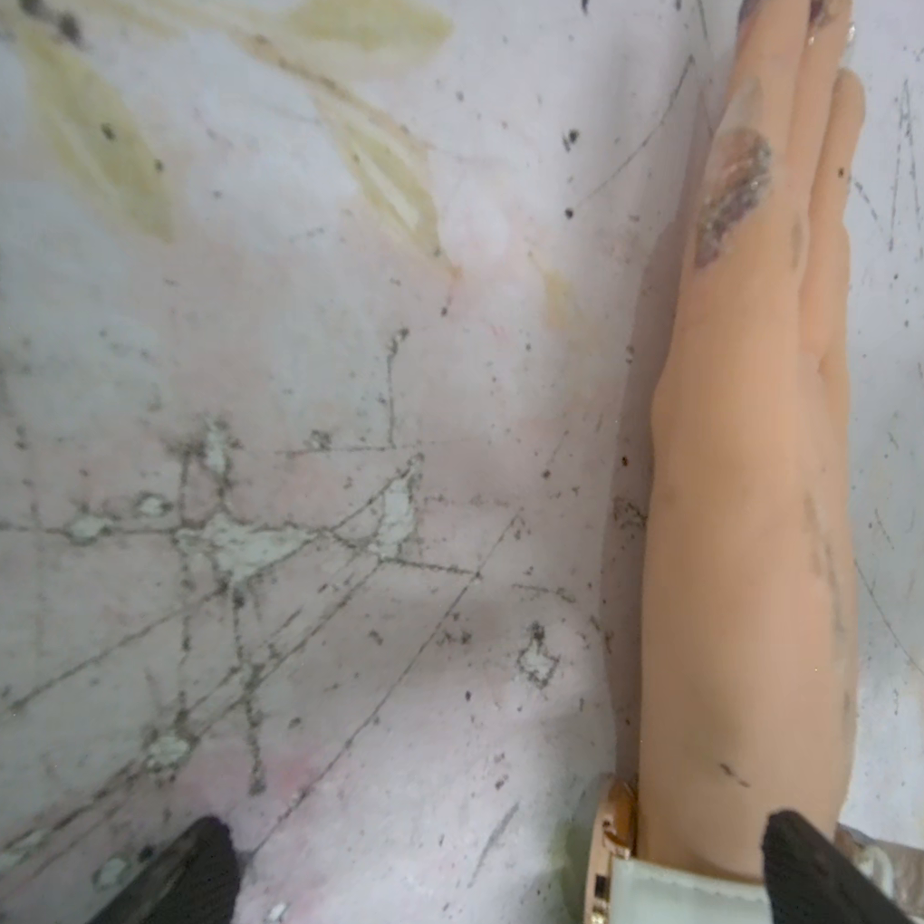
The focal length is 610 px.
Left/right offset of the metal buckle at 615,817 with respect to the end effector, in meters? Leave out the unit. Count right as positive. 0.027
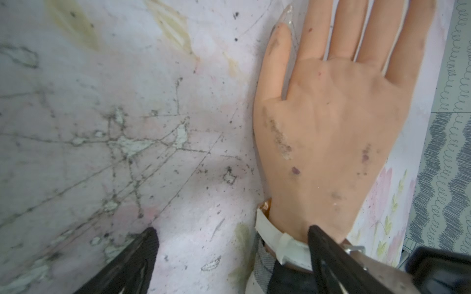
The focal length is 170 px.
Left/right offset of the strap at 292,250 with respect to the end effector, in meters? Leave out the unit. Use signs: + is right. 0.037
